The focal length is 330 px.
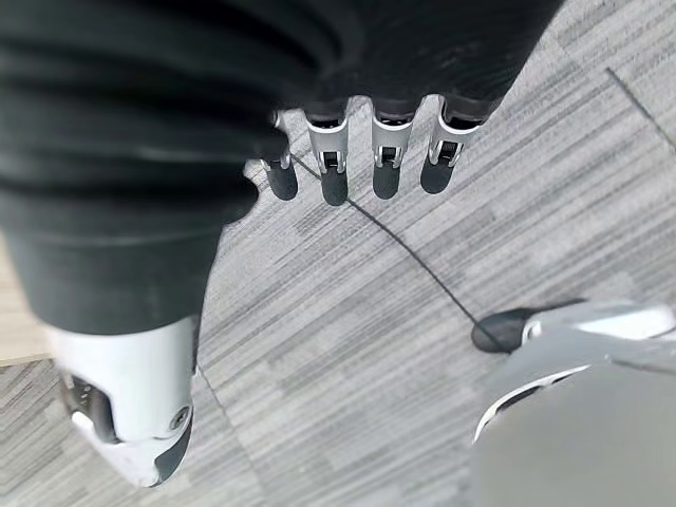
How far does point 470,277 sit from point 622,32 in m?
0.432

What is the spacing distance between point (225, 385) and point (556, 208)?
67.9cm

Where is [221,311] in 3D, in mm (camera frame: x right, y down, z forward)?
(-209, 86, 691)

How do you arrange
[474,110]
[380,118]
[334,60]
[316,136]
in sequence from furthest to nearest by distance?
[316,136], [380,118], [474,110], [334,60]

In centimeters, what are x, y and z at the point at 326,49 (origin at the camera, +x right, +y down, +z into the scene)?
(0.1, -4.1, 6.2)

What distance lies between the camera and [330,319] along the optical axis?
0.623 m

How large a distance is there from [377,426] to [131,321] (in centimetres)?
62.0

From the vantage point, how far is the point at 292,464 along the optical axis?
2.139 ft

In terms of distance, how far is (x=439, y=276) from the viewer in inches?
22.45

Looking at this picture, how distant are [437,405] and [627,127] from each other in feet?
1.711

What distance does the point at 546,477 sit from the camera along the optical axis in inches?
8.21

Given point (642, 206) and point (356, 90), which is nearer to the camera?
point (356, 90)

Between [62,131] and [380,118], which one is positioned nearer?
[62,131]

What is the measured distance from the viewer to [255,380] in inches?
26.44

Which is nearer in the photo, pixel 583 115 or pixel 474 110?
pixel 474 110

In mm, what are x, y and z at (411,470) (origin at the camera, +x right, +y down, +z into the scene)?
(157, 352, 586)

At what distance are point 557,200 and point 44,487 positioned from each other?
1343mm

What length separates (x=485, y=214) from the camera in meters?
0.552

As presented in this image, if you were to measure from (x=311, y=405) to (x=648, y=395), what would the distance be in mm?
530

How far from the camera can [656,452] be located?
16.4cm

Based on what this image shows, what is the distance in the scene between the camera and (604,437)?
7.52 inches

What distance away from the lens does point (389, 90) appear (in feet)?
0.270

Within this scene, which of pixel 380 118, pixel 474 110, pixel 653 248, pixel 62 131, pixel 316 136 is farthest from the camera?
pixel 653 248
